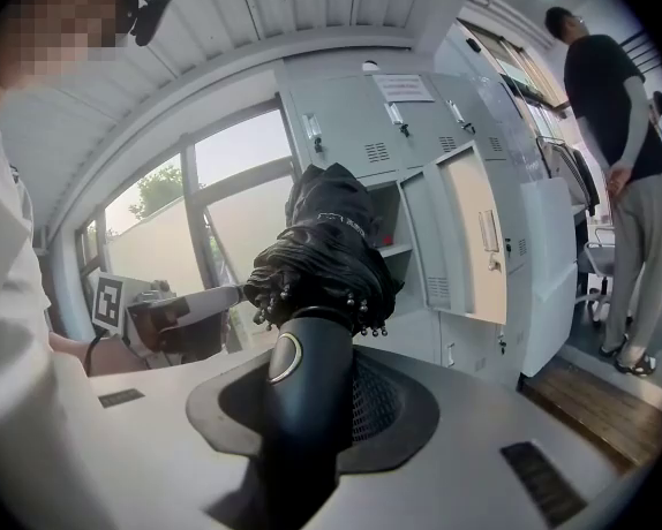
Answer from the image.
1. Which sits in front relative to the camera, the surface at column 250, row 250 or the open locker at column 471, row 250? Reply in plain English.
In the depth comparison of the surface at column 250, row 250 and the open locker at column 471, row 250, the closer one is the open locker at column 471, row 250.
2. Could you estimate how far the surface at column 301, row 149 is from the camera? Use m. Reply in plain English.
The image puts the surface at column 301, row 149 at a depth of 0.495 m.
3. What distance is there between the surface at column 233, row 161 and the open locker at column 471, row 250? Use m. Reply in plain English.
Going straight from the surface at column 233, row 161 to the open locker at column 471, row 250 covers 1.688 m.
